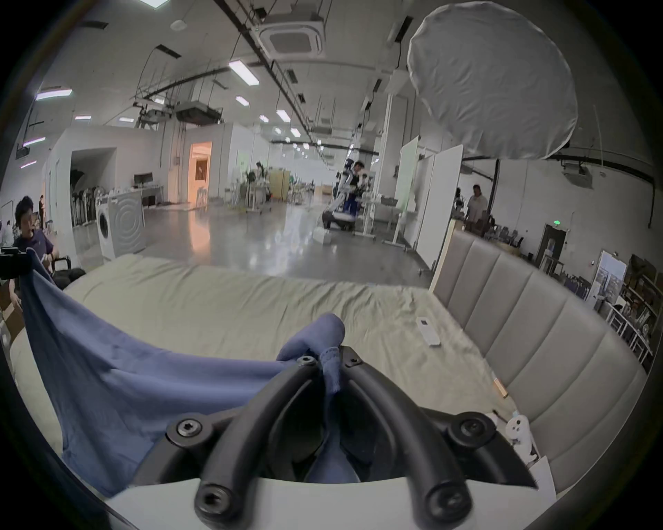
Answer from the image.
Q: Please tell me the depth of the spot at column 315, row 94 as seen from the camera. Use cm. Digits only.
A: 518.6
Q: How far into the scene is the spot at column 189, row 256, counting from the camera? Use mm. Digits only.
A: 2052
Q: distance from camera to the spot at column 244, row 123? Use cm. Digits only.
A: 568.0
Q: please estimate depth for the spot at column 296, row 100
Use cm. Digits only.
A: 539.5
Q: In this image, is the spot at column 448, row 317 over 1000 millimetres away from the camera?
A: Nope.
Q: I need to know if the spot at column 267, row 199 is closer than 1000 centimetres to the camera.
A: Yep.
